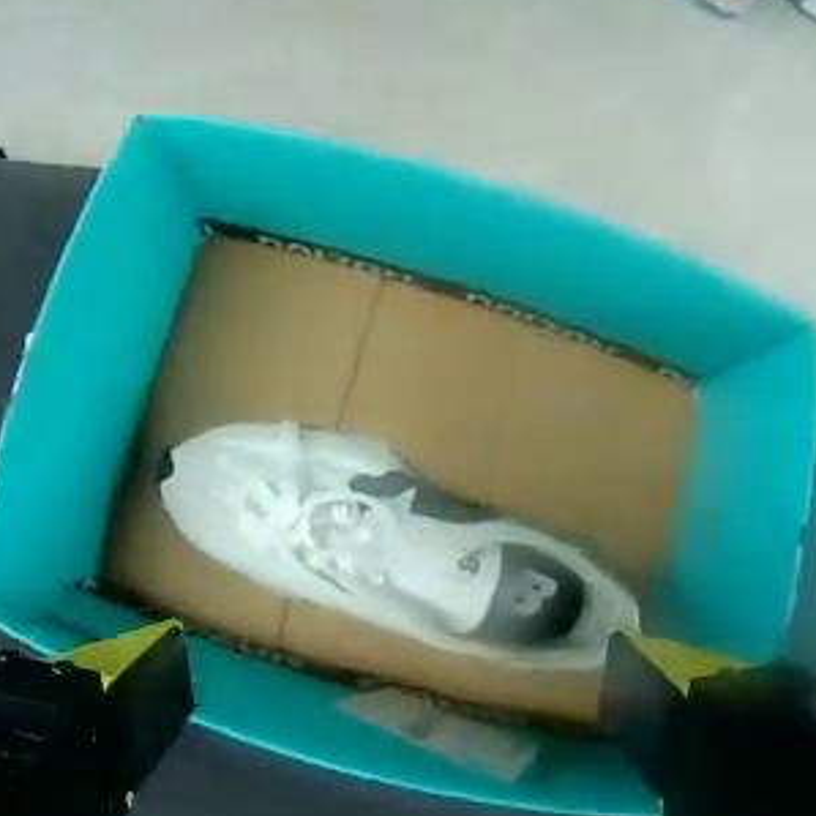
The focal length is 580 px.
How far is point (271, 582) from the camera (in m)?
0.315
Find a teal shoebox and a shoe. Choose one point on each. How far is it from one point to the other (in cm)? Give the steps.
Teal shoebox: pixel (184, 176), depth: about 32.0 cm
Shoe: pixel (317, 514), depth: about 29.9 cm
Offset in the image plane: about 22.4 cm
Depth offset = 32.0 - 29.9 = 2.1 cm
Straight-line distance = sqrt(offset in the image plane^2 + depth offset^2) = sqrt(22.4^2 + 2.1^2) = 22.5 cm
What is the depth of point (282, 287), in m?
0.401
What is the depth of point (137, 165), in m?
0.277
